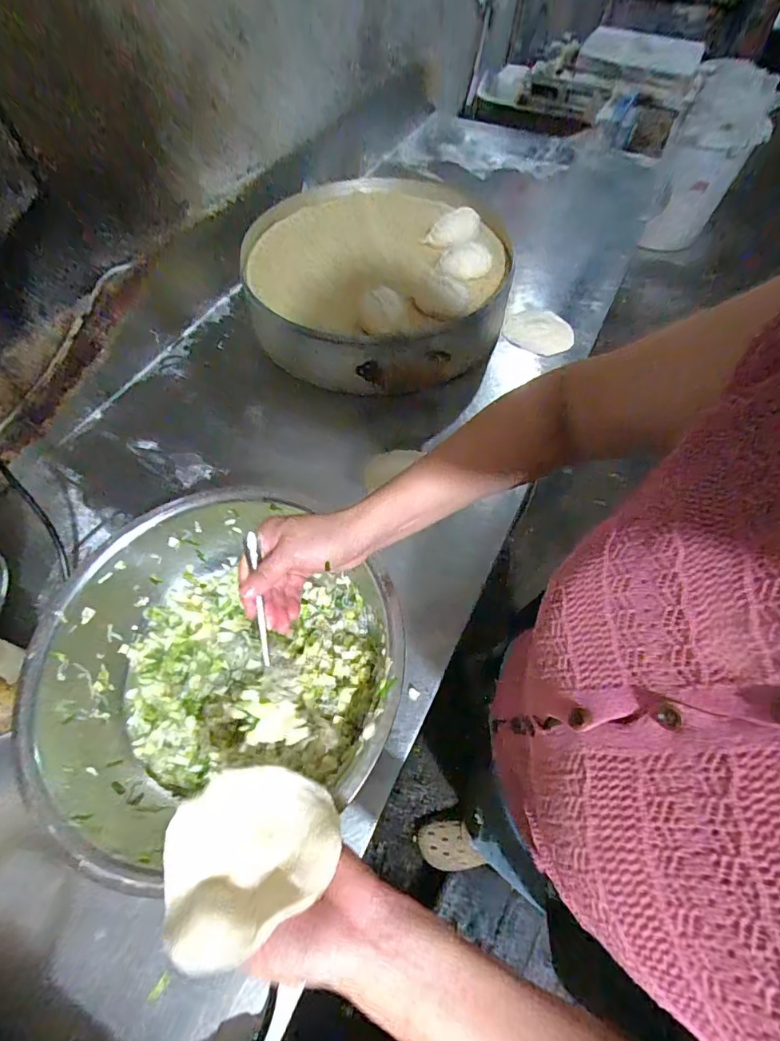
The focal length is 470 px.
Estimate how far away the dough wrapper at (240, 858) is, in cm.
33.3
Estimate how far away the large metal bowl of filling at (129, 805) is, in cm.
50.6
